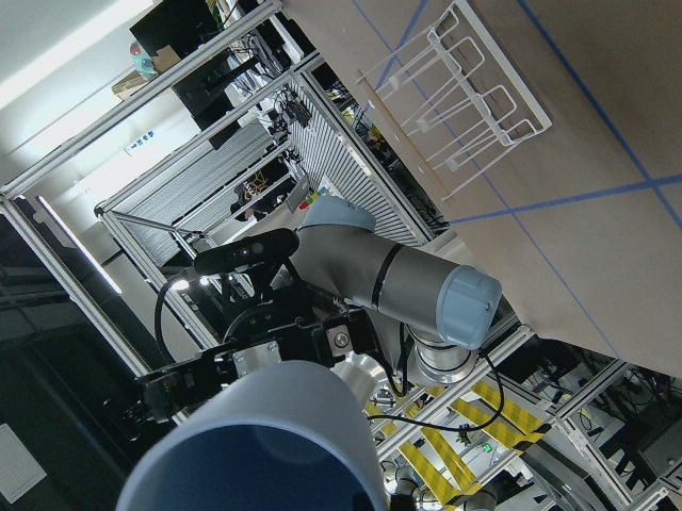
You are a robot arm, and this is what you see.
Question: Compare the depth of pixel (496, 262) and pixel (575, 172). Which is farther?
Answer: Pixel (496, 262).

Question: i need the depth for pixel (586, 342)
Answer: ~1.077m.

Question: Distance of pixel (461, 55) from the lens?
Answer: ~0.767m.

Question: If you measured straight from pixel (496, 262) to pixel (586, 342) with a ruler, what would you get?
Answer: ~0.281m.

Question: Find the depth of pixel (199, 465).
Answer: ~0.178m.

Question: What distance separates pixel (334, 225) from the camera?
Answer: ~0.531m.

Question: what depth is pixel (483, 86) at
Answer: ~0.759m.

